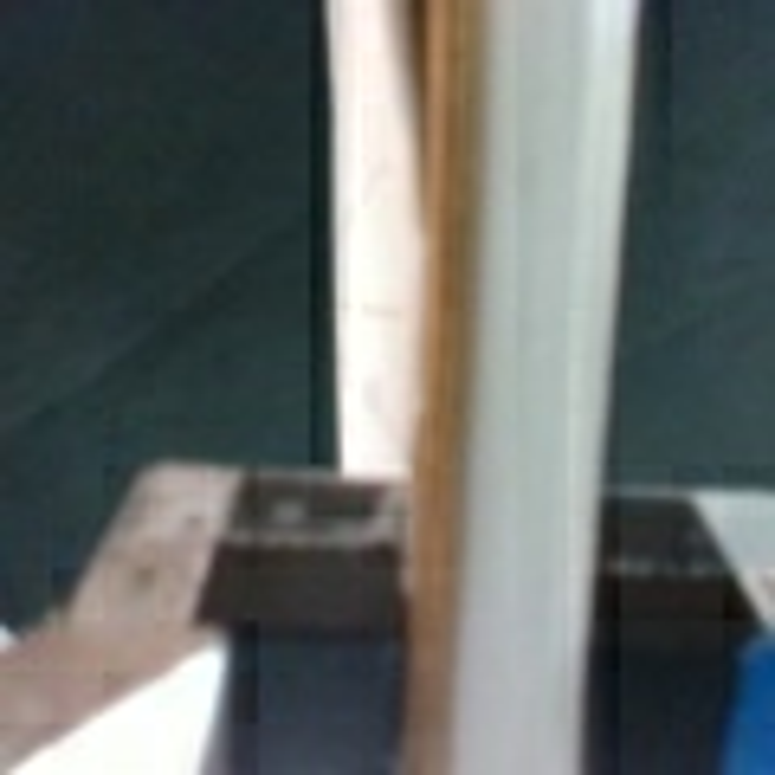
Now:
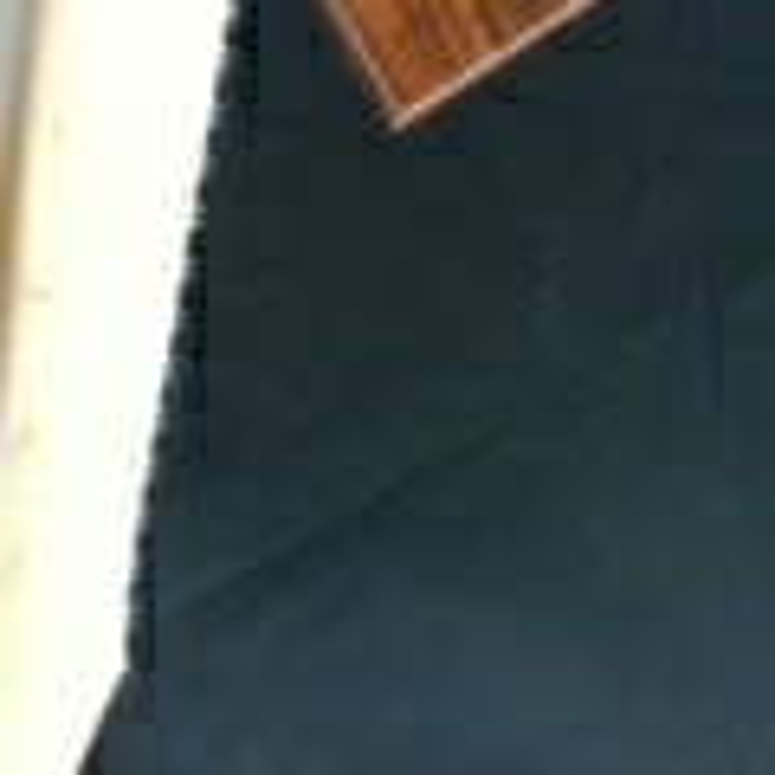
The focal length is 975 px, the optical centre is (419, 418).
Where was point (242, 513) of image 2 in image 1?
[133, 291]
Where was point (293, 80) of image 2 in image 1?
out of view
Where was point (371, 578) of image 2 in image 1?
[246, 333]
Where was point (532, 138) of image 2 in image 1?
out of view
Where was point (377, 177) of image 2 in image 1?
out of view
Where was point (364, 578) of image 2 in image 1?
[241, 334]
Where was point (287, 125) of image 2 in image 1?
out of view
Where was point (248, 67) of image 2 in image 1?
out of view
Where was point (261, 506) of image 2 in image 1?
[148, 284]
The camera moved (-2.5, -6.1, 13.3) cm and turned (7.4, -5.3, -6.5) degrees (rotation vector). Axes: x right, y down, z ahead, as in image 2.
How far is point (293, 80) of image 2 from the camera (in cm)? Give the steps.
Same point in image 1: out of view, so can't triangulate
Depth ≈ 42.2 cm
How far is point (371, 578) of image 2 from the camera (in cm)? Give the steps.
Same point in image 1: (246, 333)
Lens distortion: small
Without the rotation = (246, 333) rotated by (-7.4, 5.3, 6.5) degrees = (342, 446)
Disparity in y = 446 - 578 = -132 px
Pixels from centre = 446 - 418 = 28 px
Depth = (focal length · move down - pixels from centre · move ahead) / disparity = (975 · (-6.1) - 28 · 13.3) / (-132) = (-5947.5 - 372.4) / (-132) = -6319.9 / (-132) = 47.9 cm
